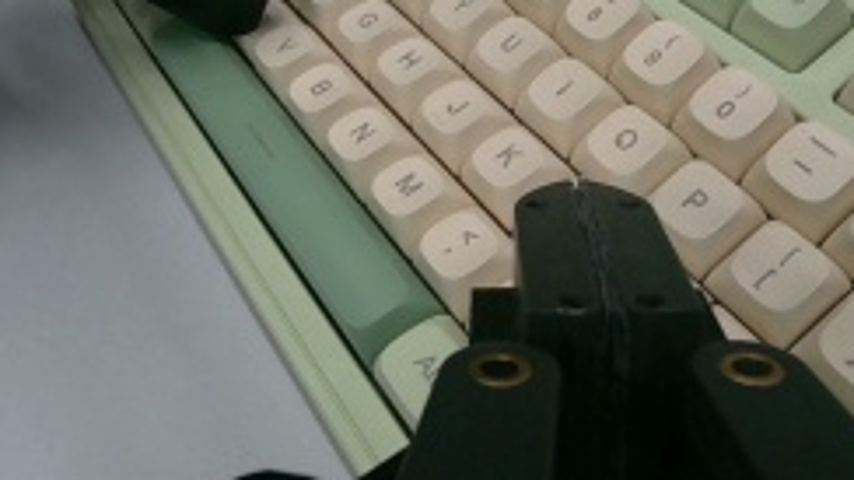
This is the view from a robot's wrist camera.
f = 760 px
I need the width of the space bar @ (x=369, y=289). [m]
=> 0.016 meters
